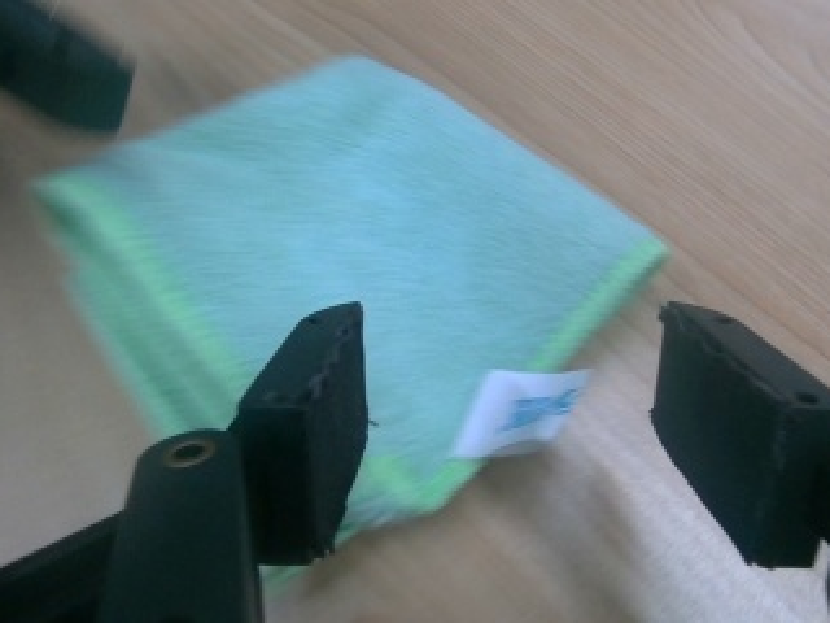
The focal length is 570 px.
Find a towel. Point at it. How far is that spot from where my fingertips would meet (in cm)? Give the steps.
Where the fingertips would meet: pixel (507, 344), depth: about 11.2 cm
Towel: pixel (335, 193), depth: about 18.4 cm
Forward = object depth - fingertip depth = 18.4 - 11.2 = 7.2 cm
Right of the fingertips: about -5.0 cm
Down from the fingertips: about -4.5 cm
Distance = sqrt(forward^2 + right^2 + down^2) = sqrt(7.2^2 + (-5.0)^2 + (-4.5)^2) = 9.9 cm
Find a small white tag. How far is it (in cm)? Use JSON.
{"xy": [522, 403], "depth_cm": 12.4}
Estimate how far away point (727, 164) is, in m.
0.182
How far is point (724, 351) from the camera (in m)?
0.083
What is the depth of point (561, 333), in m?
0.153
